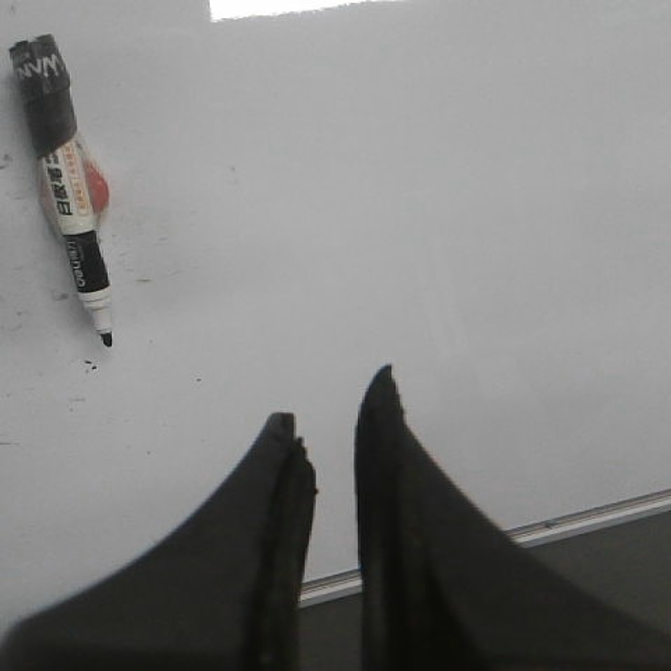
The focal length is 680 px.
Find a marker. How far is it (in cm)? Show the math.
Location: (73, 182)
Opposite edges: (23, 40), (110, 302)
Apparent size = √((110 - 23)² + (302 - 40)²) = 276 px
Physical size ≈ 11.5 cm
Depth = focal length × physical size / apparent size = 680 × 11.5 / 276 = 28.3 cm
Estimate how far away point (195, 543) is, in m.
0.078
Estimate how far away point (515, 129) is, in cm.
35.6
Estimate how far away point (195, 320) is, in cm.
35.7
